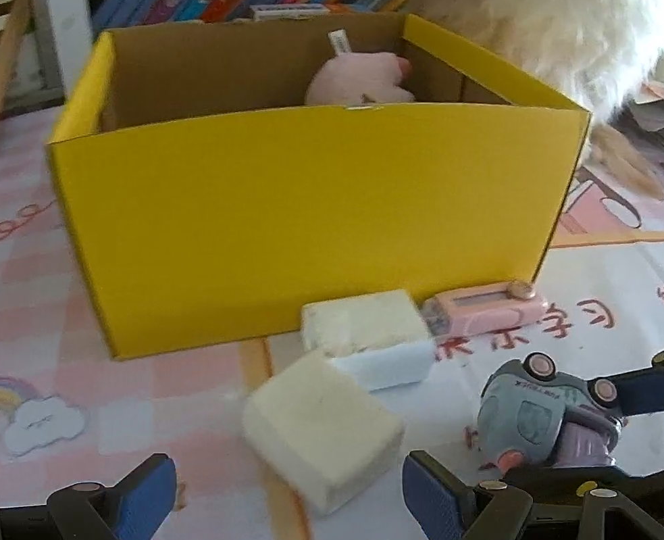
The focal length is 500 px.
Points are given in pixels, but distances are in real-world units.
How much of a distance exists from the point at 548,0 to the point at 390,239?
0.829 ft

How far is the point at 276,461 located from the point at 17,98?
598 millimetres

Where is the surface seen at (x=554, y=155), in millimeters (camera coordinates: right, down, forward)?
(108, -58, 224)

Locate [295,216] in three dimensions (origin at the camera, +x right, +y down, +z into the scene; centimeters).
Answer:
(-1.5, -2.2, 20.4)

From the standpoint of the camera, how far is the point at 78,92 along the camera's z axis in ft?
0.644

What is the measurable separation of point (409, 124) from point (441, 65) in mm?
172

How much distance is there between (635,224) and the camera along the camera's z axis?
37.1cm

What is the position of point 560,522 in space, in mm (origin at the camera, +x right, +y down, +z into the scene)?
(44, 45, 78)

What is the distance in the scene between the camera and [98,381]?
0.709 feet

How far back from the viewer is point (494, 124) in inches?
7.98

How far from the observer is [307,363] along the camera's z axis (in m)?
0.197

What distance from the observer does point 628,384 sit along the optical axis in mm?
167

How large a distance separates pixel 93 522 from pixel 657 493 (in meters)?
0.131

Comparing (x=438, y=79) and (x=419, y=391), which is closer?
(x=419, y=391)

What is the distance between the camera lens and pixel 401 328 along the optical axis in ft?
0.723

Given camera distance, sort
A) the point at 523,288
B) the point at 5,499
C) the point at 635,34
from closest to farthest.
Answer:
the point at 5,499, the point at 523,288, the point at 635,34

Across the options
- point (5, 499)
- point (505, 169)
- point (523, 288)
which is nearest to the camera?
point (5, 499)

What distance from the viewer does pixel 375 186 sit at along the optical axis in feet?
0.677

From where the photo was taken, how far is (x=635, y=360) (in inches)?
9.88

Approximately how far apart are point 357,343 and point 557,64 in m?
0.301

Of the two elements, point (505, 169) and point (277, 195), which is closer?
point (277, 195)

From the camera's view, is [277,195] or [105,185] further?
[277,195]

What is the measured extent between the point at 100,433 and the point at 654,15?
46.8cm
